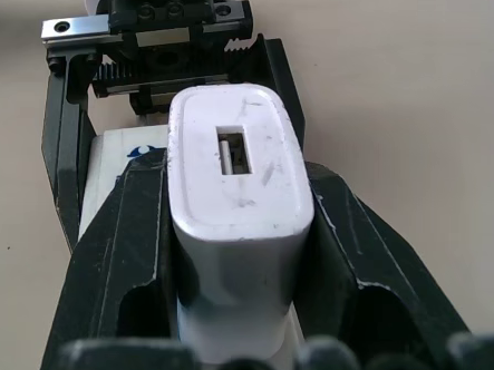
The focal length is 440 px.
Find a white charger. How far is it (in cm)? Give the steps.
Location: (238, 184)
Endpoints: (174, 227), (312, 217)
Size in pixels = sqrt((312 - 174)^2 + (227 - 217)^2) = 138 px
Actual size: about 2.1 cm
Depth = focal length * actual size / size in pixels = 440 * 2.1 / 138 = 6.7 cm
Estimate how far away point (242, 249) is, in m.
0.065
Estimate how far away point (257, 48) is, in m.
0.160
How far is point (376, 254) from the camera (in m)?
0.064
